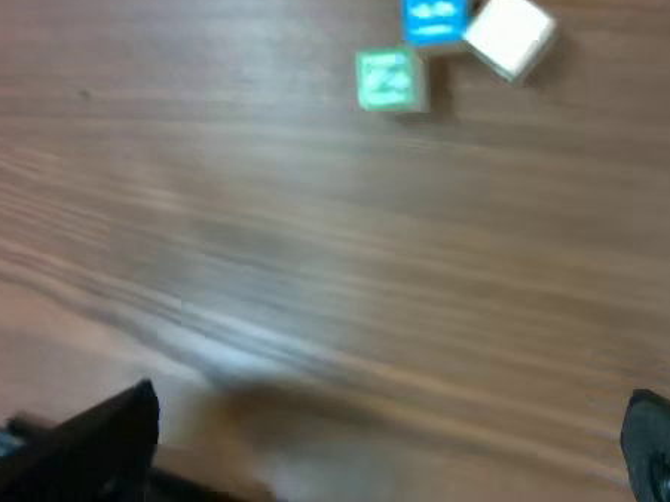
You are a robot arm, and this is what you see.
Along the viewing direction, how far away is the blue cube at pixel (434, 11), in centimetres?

23.9 cm

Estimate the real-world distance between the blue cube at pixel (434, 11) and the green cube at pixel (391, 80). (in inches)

1.6 in

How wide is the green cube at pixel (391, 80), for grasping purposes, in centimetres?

3.7 cm

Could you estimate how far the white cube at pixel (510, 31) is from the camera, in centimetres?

23.0 cm

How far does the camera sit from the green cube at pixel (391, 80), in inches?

9.8 in

